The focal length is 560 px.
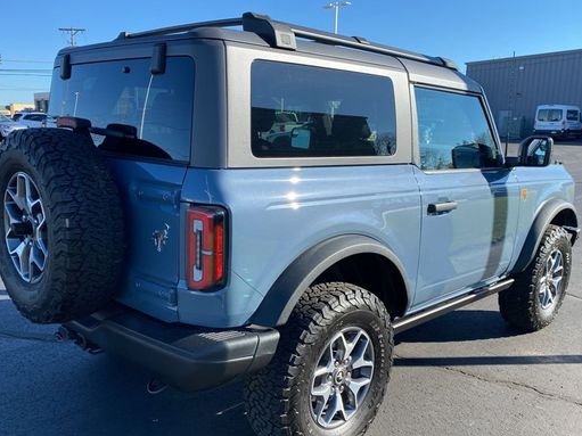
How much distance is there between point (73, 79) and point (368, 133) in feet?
5.74

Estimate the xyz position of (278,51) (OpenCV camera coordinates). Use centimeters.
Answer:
(-6, -78, 266)

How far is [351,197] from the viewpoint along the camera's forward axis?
113 inches

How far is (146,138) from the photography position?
2698 millimetres

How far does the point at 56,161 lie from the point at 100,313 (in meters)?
0.77

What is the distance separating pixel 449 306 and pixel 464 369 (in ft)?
1.78

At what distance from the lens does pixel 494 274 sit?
4.19 m

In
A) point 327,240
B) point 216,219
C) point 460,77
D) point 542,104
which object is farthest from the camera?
point 542,104

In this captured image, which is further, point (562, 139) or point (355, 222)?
point (562, 139)

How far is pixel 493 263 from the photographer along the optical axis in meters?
4.07

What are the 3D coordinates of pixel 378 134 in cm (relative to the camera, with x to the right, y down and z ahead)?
(49, -46, 317)

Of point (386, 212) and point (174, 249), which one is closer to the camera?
point (174, 249)

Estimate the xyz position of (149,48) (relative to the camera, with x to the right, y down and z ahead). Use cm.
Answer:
(-69, -82, 274)

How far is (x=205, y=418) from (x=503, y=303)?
8.75 ft

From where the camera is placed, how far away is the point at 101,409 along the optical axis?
328cm

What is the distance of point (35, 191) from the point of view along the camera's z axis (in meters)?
2.73

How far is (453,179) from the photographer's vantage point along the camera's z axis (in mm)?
3580

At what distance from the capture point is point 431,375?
152 inches

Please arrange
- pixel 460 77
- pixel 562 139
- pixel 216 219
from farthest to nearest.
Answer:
pixel 562 139
pixel 460 77
pixel 216 219

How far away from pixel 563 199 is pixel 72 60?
3.93 metres

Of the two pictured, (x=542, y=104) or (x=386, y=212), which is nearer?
(x=386, y=212)

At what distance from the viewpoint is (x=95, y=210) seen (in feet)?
8.19

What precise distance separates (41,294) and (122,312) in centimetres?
39
